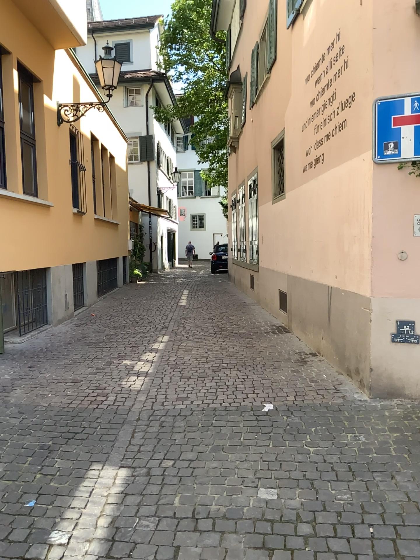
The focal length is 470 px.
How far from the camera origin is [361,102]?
4168mm

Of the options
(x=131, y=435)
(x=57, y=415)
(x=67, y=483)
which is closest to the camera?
(x=67, y=483)

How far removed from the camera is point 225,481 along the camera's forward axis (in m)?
2.87

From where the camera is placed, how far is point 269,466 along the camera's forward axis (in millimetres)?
3033

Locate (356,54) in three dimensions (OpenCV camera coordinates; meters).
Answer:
(1.32, -2.03, 4.22)

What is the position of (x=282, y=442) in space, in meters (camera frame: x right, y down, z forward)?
(0.52, 1.19, 3.38)

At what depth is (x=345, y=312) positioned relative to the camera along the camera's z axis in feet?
15.3

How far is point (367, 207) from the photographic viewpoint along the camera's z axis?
4.21 meters

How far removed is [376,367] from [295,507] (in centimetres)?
205

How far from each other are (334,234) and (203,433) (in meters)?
2.50

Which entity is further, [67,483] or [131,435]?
[131,435]

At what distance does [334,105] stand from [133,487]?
4.04 meters

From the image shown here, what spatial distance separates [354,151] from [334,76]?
1020 mm

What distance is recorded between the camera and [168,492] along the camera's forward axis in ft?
9.09

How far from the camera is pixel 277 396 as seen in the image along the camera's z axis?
437 centimetres

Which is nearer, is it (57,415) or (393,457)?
(393,457)

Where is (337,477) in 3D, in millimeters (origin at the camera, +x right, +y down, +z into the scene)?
(771, 1215, 2854)

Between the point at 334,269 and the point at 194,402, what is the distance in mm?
2020

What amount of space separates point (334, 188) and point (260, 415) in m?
2.44

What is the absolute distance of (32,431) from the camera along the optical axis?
362cm

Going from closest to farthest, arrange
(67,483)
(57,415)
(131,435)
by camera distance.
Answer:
(67,483), (131,435), (57,415)

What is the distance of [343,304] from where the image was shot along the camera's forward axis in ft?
15.5
